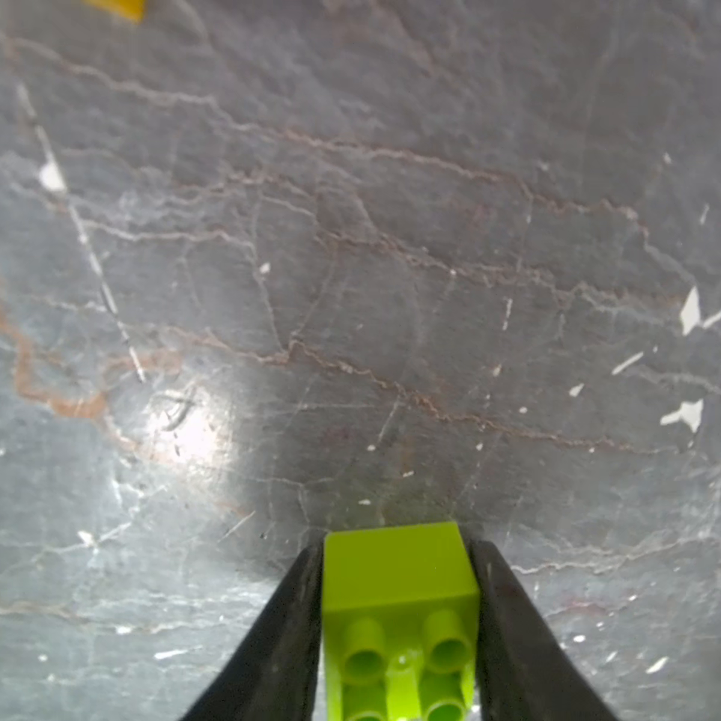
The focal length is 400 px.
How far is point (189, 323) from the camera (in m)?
0.076
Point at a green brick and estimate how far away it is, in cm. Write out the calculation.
Location: (399, 587)
Endpoints: (322, 621), (477, 621)
Apparent size = 477 - 322 = 155 px
Real size ~ 3.0 cm
Depth = focal length * real size / apparent size = 400 * 3.0 / 155 = 7.7 cm
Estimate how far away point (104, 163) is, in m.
0.067
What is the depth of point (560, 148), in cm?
7.6
